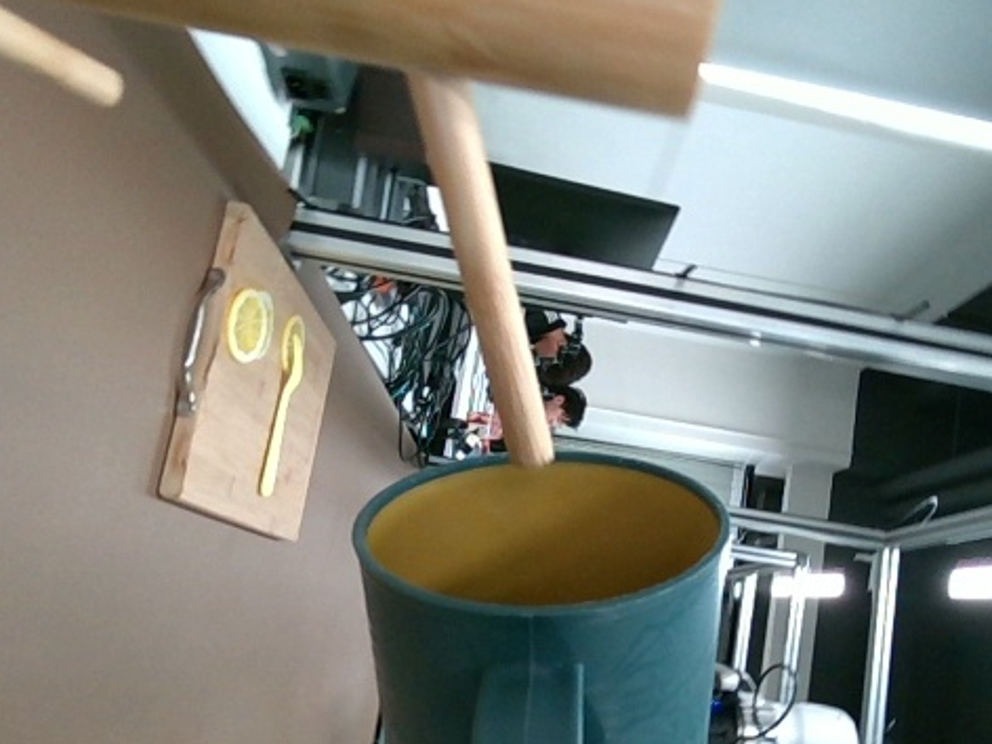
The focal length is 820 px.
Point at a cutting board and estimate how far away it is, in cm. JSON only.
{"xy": [215, 452], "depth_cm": 64.9}
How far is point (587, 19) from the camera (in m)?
0.122
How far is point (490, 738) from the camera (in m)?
0.126
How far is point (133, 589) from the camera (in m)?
0.574
